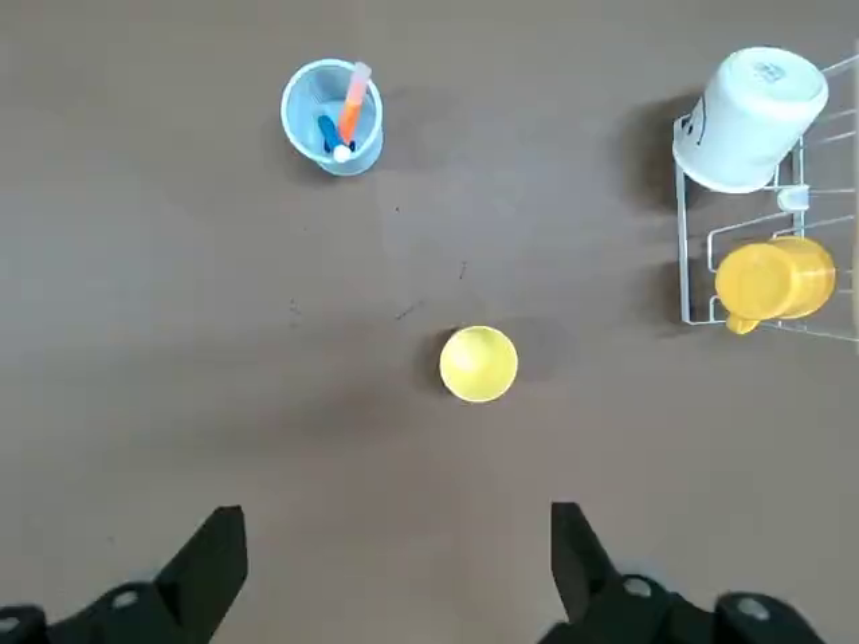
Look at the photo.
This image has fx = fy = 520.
How much must you move, and which ways, to put your fingers on the yellow IKEA cup at (783, 275)?
Answer: In the tool frame, the yellow IKEA cup at (783, 275) is offset from the fingertips by 12 inches right, 2 inches up and 11 inches forward.
Left or right: where is the small pale-blue plastic cup at (314, 93) relative to the jaws?
Answer: Relative to the end effector, the small pale-blue plastic cup at (314, 93) falls on the left.
Please report the up or down distance, in the wrist camera image, between the gripper's pointing line and the small pale-blue plastic cup at (314, 93).
Answer: In the wrist view, the vertical jog that puts the tool tip in line with the small pale-blue plastic cup at (314, 93) is 9 inches up.
Would moving the gripper 30 inches in its pointing direction leave it still before the small pale-blue plastic cup at (314, 93)? (yes/no)
Answer: no
